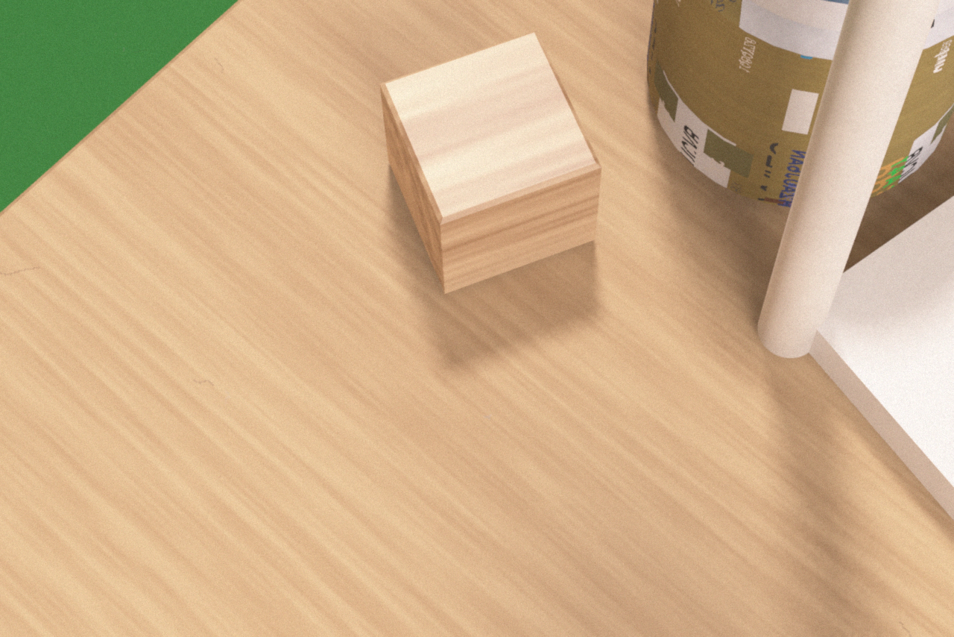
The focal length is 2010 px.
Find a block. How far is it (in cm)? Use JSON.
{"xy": [491, 160], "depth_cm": 48.6}
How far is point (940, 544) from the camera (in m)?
0.490
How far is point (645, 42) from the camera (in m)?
0.548
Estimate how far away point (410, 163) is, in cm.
49.4
